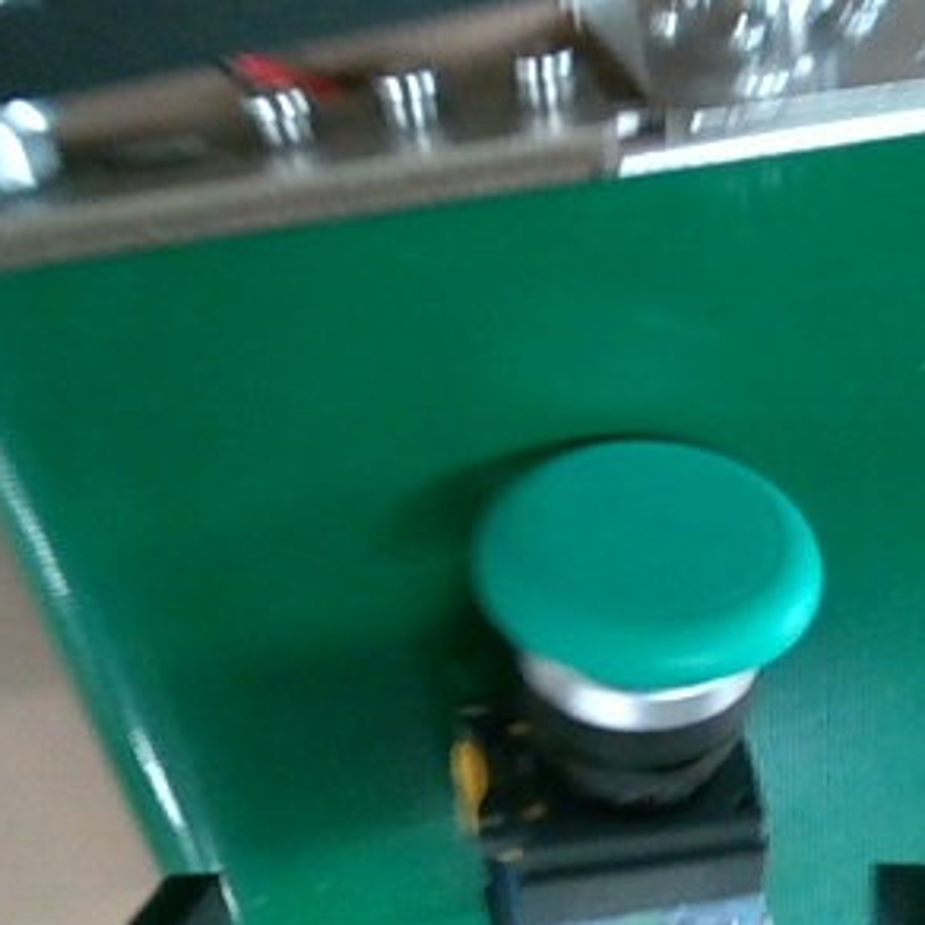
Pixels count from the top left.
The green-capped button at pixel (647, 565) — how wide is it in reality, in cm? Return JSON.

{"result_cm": 4.2}

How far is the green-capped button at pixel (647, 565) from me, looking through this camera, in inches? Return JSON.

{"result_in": 5.7}

